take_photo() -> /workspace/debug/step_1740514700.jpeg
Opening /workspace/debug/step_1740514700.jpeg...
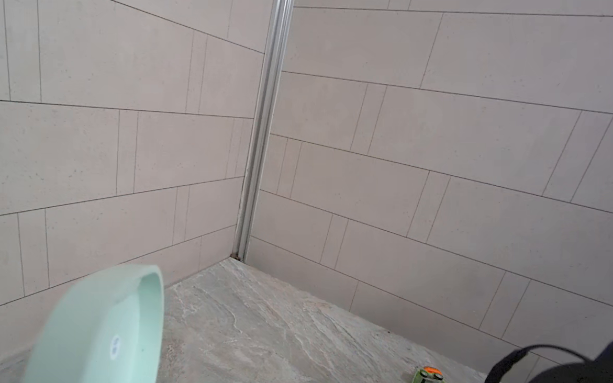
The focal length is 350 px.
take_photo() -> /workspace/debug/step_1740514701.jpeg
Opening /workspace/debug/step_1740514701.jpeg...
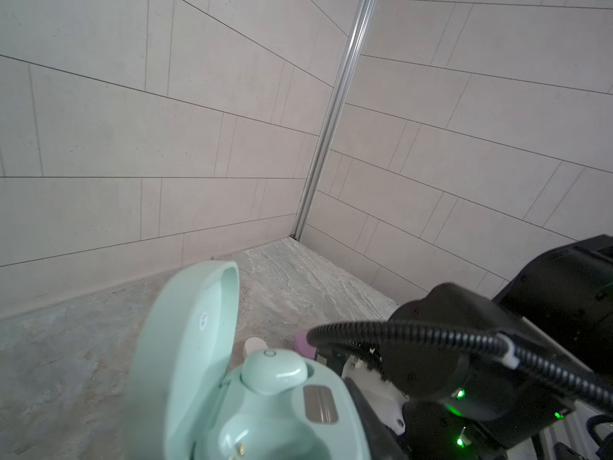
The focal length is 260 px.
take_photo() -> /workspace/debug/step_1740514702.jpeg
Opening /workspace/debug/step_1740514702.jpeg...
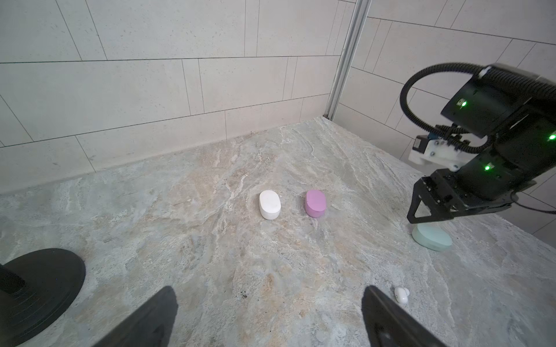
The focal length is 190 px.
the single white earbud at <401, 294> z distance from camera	28.0 cm
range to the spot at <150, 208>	35.0 cm
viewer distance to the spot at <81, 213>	32.9 cm
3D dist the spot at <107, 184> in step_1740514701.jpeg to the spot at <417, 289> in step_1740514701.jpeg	81.0 cm
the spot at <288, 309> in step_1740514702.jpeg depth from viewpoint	25.9 cm
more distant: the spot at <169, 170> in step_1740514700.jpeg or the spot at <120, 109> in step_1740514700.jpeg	the spot at <169, 170> in step_1740514700.jpeg
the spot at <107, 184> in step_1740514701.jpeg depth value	41.1 cm
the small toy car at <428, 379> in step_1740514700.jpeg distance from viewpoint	60.0 cm
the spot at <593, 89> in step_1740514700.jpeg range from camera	67.1 cm
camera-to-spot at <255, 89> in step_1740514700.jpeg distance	84.7 cm
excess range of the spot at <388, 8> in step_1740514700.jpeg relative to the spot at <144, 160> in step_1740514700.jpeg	18.5 cm
